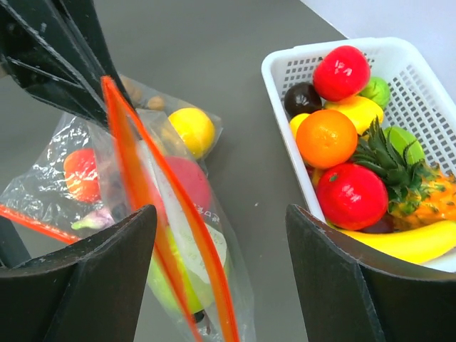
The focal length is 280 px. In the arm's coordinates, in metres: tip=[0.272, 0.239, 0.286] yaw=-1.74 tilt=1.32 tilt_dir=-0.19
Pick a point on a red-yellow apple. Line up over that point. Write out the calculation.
Red-yellow apple: at (80, 173)
Spot straight below the gripper: (207, 270)
Error right in the image ≈ -0.169 m
Error up in the image ≈ 0.109 m
Image right, in the arm's axes = (cos(yaw), sin(yaw)) = (cos(-1.74), sin(-1.74)) = (-0.168, -0.986)
Image up, in the arm's axes = (-sin(yaw), cos(yaw)) = (0.986, -0.168)
Move = error right · image right + error up · image up = -0.169 · (-0.168, -0.986) + 0.109 · (0.986, -0.168) = (0.136, 0.148) m
Target = tip + move = (0.272, 0.239) + (0.136, 0.148) = (0.408, 0.387) m
Length of the move = √(0.136² + 0.148²) = 0.201 m
Lined up already (within 0.02 m)? 0.201 ≥ 0.02, so no
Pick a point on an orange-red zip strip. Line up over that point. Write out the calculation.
Orange-red zip strip: at (146, 192)
Spot straight below the gripper: (207, 270)
Error right in the image ≈ -0.041 m
Error up in the image ≈ 0.011 m
Image right, in the arm's axes = (cos(yaw), sin(yaw)) = (cos(-1.74), sin(-1.74)) = (-0.168, -0.986)
Image up, in the arm's axes = (-sin(yaw), cos(yaw)) = (0.986, -0.168)
Move = error right · image right + error up · image up = -0.041 · (-0.168, -0.986) + 0.011 · (0.986, -0.168) = (0.018, 0.039) m
Target = tip + move = (0.272, 0.239) + (0.018, 0.039) = (0.290, 0.278) m
Length of the move = √(0.018² + 0.039²) = 0.043 m
Lined up already (within 0.02 m)? 0.043 ≥ 0.02, so no
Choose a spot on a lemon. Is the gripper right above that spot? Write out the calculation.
Lemon: at (192, 128)
Spot straight below the gripper: (207, 270)
Error right in the image ≈ -0.028 m
Error up in the image ≈ 0.183 m
Image right, in the arm's axes = (cos(yaw), sin(yaw)) = (cos(-1.74), sin(-1.74)) = (-0.168, -0.986)
Image up, in the arm's axes = (-sin(yaw), cos(yaw)) = (0.986, -0.168)
Move = error right · image right + error up · image up = -0.028 · (-0.168, -0.986) + 0.183 · (0.986, -0.168) = (0.185, -0.003) m
Target = tip + move = (0.272, 0.239) + (0.185, -0.003) = (0.457, 0.236) m
Length of the move = √(0.185² + (-0.003)²) = 0.185 m
Lined up (within 0.02 m)? 0.185 ≥ 0.02, so no
